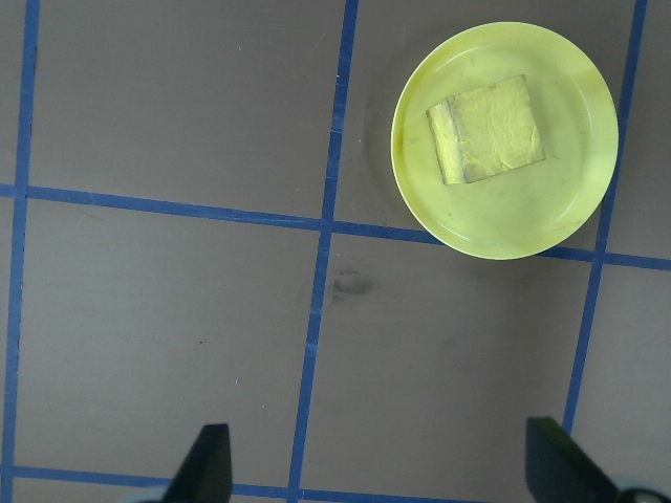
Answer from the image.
Give me the range from the camera to the yellow plate. Give it in centimeters. Return JSON. -> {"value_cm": 40.5}
Quick check: the yellow plate wider than 30 cm? Return JSON. -> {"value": false}
